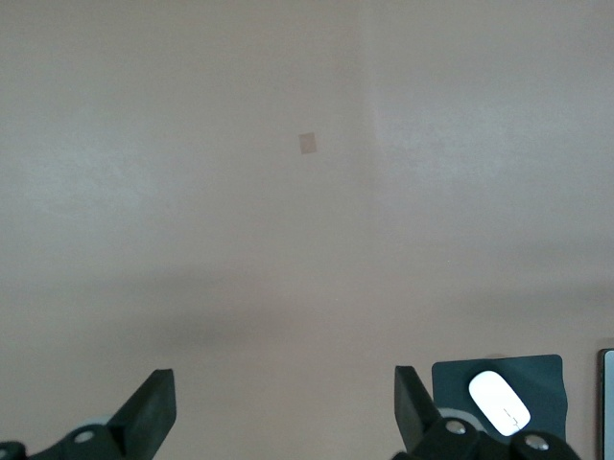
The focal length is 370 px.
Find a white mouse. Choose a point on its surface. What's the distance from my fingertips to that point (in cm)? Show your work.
Where the fingertips would meet: pixel (286, 374), depth ≈ 16.4 cm
White mouse: pixel (499, 401), depth ≈ 56.6 cm
Forward = object depth - fingertip depth = 56.6 - 16.4 = 40.2 cm
Right of the fingertips ≈ 30.1 cm
Down from the fingertips ≈ 19.4 cm
Distance = √(forward² + right² + down²) = √(40.2² + 30.1² + 19.4²) = 53.8 cm
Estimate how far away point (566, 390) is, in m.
0.585
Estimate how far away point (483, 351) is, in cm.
58.2
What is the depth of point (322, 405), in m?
0.595
